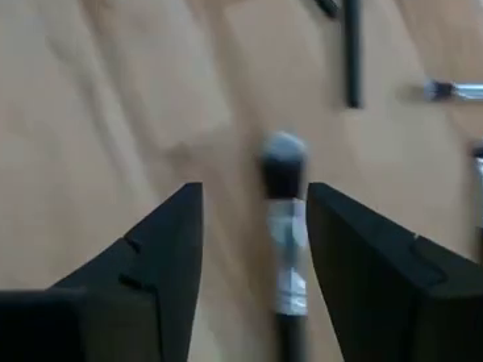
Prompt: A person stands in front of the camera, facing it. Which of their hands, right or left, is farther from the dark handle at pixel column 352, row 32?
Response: right

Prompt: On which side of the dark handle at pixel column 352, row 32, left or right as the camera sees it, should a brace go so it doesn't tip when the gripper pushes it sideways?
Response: right

